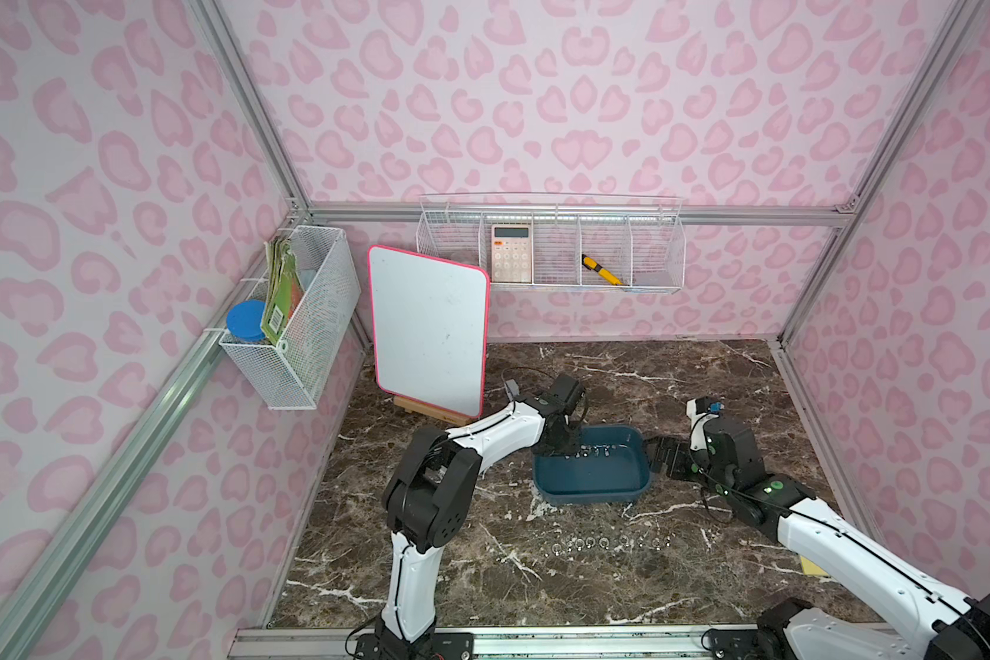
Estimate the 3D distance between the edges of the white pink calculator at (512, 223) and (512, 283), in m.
0.13
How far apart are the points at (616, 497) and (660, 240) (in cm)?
59.5
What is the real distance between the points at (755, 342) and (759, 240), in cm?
30.0
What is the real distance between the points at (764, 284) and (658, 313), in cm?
27.3
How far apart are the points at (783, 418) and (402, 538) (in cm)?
91.0
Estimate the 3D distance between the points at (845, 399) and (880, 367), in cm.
13.1
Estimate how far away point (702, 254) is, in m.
1.07
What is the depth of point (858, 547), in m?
0.49
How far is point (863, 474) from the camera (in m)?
0.99
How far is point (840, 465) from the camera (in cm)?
102.8
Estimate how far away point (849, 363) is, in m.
1.03
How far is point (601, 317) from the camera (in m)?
1.22
